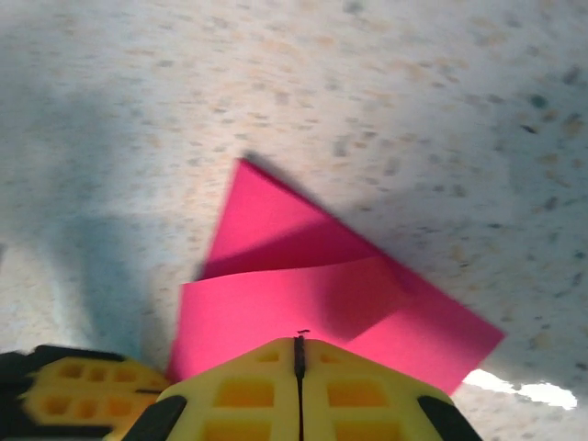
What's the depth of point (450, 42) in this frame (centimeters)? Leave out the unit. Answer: 8.3
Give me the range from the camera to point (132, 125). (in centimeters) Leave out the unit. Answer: 15.6
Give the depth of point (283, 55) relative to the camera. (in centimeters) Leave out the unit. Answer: 10.8
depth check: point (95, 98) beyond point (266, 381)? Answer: Yes.
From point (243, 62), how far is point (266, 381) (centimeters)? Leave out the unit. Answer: 9.6
